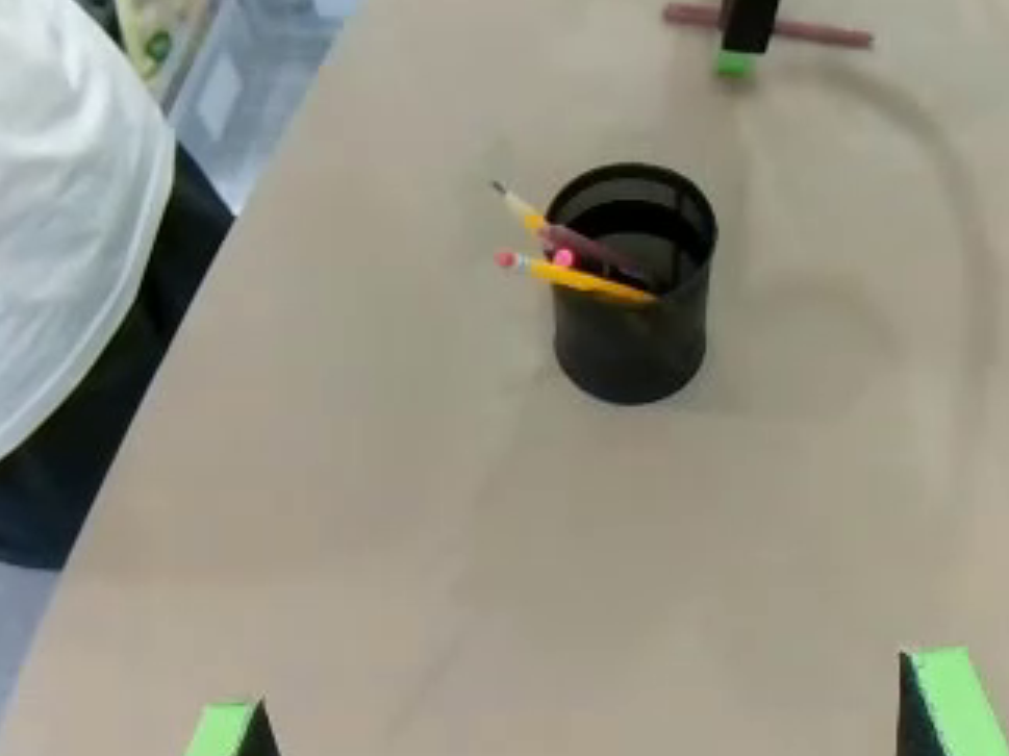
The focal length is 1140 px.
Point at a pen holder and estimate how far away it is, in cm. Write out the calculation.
Location: (626, 351)
Opposite edges: (632, 164), (632, 404)
Span in the image = 404 - 164 = 240 px
True span ≈ 12.4 cm
Distance = focal length * true span / span in the image = 1140 * 12.4 / 240 = 58.9 cm
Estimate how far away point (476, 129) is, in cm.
69.1
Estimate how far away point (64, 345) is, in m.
0.717
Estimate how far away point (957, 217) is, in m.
0.647
